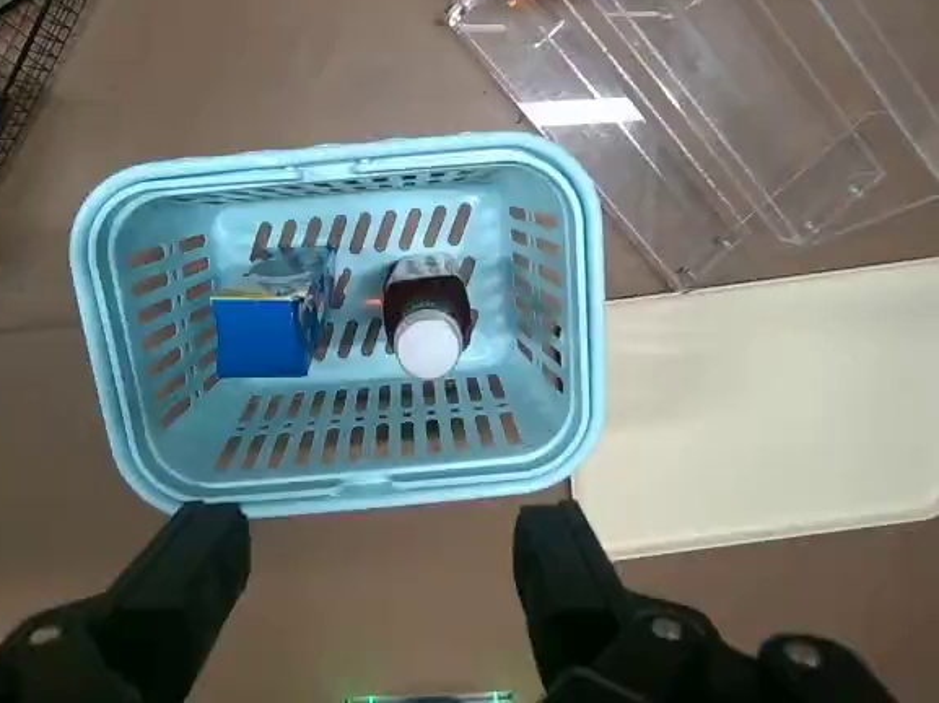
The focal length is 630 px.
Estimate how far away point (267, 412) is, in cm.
53.3
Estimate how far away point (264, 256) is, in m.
0.56
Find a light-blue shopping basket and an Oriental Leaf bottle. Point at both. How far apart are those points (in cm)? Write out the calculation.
Light-blue shopping basket: pixel (336, 161), depth ~ 37.4 cm
Oriental Leaf bottle: pixel (428, 321), depth ~ 36.8 cm
Offset in the image plane ~ 11.0 cm
Depth offset = 37.4 - 36.8 = 0.6 cm
Total distance = sqrt(offset in the image plane**2 + depth offset**2) = sqrt(11.0**2 + 0.6**2) = 11.0 cm
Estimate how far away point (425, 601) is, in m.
0.64
